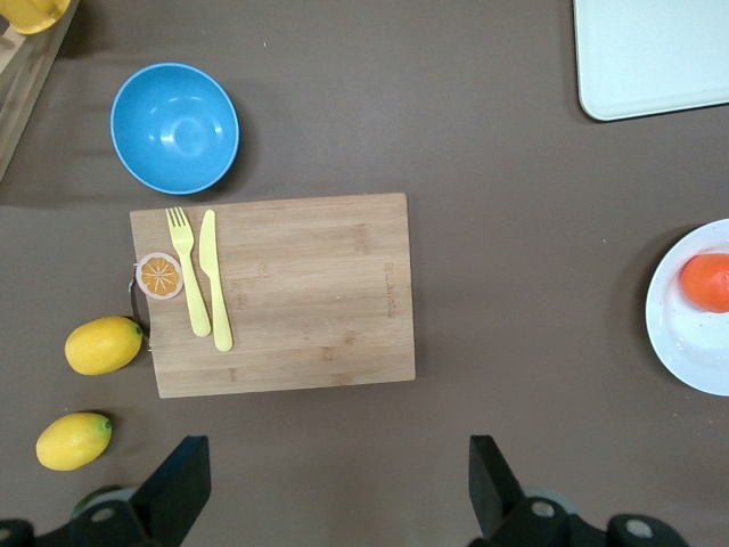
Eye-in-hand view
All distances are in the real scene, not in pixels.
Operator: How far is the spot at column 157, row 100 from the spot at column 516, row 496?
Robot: 52.5cm
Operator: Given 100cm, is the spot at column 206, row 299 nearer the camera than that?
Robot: yes
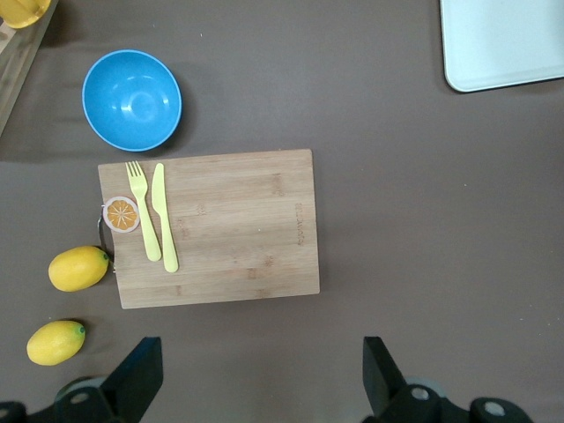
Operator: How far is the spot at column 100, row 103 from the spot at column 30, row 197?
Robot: 19.9cm
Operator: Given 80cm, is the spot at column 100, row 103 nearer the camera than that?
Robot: yes
